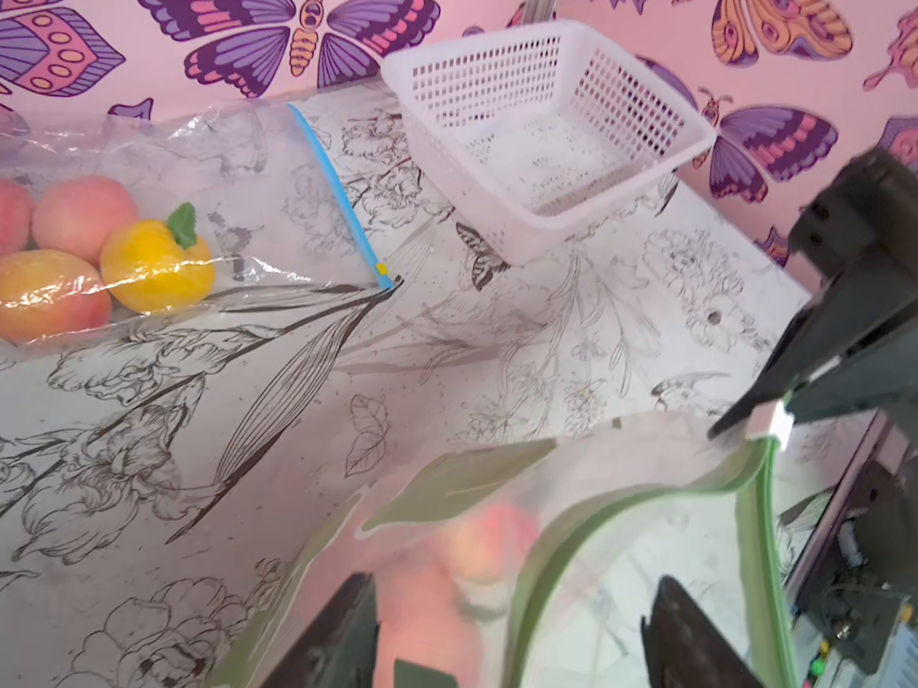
Fingertips to the yellow fruit at 159,272, what's the distance? Reply in plain English.
roughly 38.7 cm
